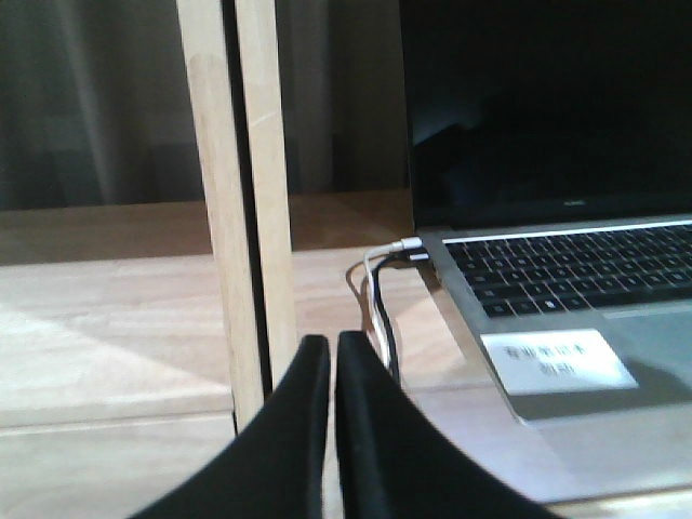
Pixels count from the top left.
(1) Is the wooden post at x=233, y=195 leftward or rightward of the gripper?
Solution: Should be left.
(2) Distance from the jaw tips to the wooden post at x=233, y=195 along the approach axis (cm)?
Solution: It's 16.6 cm.
